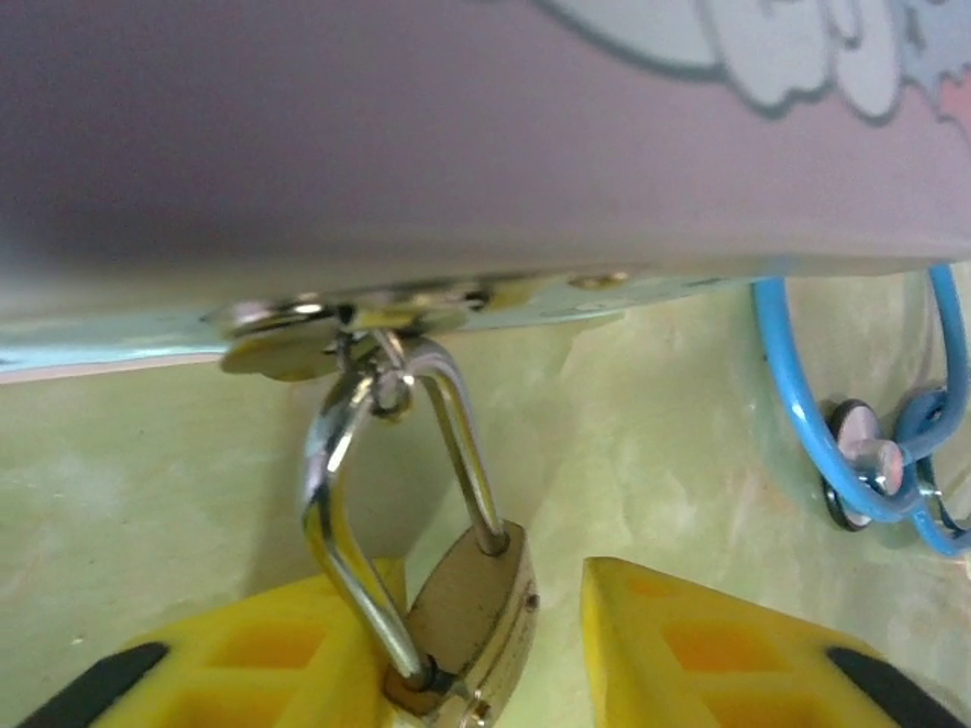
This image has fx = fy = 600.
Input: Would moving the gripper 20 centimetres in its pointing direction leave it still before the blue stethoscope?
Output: no
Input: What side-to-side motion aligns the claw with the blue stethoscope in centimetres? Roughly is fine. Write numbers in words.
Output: right: thirteen centimetres
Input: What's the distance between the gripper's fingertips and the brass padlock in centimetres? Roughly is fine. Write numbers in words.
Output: two centimetres
